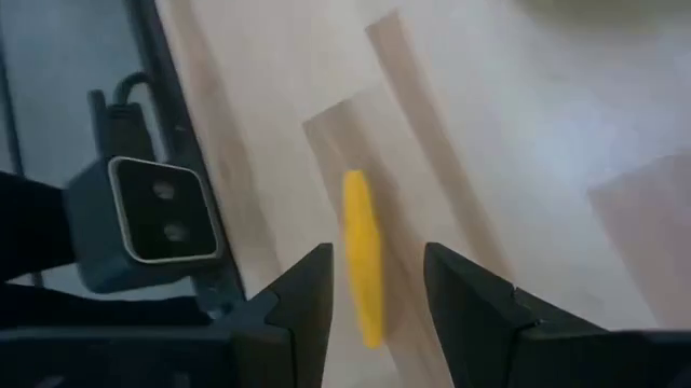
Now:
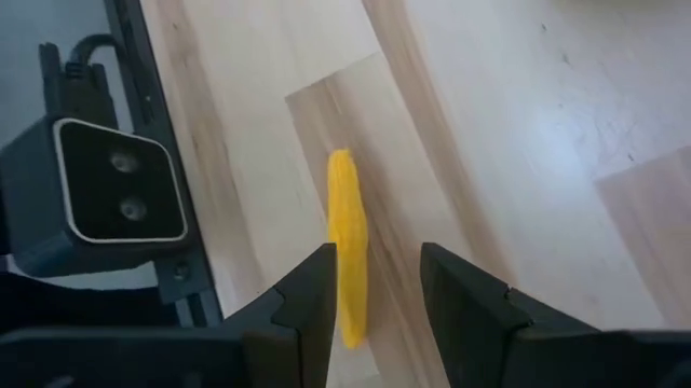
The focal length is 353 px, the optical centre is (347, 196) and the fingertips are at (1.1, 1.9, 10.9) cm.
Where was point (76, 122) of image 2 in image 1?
[125, 159]
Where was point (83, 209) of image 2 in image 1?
[137, 235]
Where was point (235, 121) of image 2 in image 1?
[258, 146]
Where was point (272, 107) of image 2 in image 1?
[291, 132]
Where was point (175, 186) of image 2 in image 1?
[207, 208]
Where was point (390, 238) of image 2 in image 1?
[402, 249]
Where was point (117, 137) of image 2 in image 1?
[158, 169]
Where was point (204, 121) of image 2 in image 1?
[229, 147]
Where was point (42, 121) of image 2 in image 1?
[99, 160]
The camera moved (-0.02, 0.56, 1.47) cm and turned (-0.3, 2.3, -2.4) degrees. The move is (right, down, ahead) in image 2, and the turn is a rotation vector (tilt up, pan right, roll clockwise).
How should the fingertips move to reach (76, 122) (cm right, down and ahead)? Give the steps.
Match in image 1: (125, 159)
Lens distortion: small
Corrected for the turn = (125, 159) rotated by (0.3, -2.3, 2.4) degrees = (106, 146)
Shift in x = 106 - 76 = 30 px
Pixels from centre = 106 - 347 = -241 px
Depth = (focal length · move right - pixels from centre · move ahead) / shift = (353 · (-0.02) - (-241) · 1.47) / 30 = (-7.06 - (-354.27)) / 30 = 347.21 / 30 = 11.6 cm
Right of the camera = (x - centre x) · depth / focal length = (76 - 347) · 11.6 / 353 = -8.9 cm
Down from the camera = (y - centre y) · depth / focal length = (122 - 196) · 11.6 / 353 = -2.4 cm
From the fingertips = (right, down, depth) - fingertips = (-8.9, -2.4, 11.6) - (1.1, 1.9, 10.9) = (-10.0, -4.3, 0.7) cm
Is that point where the fingertips would close? no
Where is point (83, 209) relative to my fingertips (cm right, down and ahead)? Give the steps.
Match in image 1: (137, 235)
Lens distortion: small
Corrected for the turn = (137, 235) rotated by (0.3, -2.3, 2.4) degrees = (116, 225)
Shift in x = 116 - 83 = 33 px
Pixels from centre = 116 - 347 = -231 px
Depth = (focal length · move right - pixels from centre · move ahead) / shift = (353 · (-0.02) - (-231) · 1.47) / 33 = (-7.06 - (-339.57)) / 33 = 332.51 / 33 = 10.1 cm
Right of the camera = (x - centre x) · depth / focal length = (83 - 347) · 10.1 / 353 = -7.6 cm
Down from the camera = (y - centre y) · depth / focal length = (209 - 196) · 10.1 / 353 = 0.4 cm
From the fingertips = (right, down, depth) - fingertips = (-7.6, 0.4, 10.1) - (1.1, 1.9, 10.9) = (-8.7, -1.5, -0.8) cm
Is that point where the fingertips would close? no
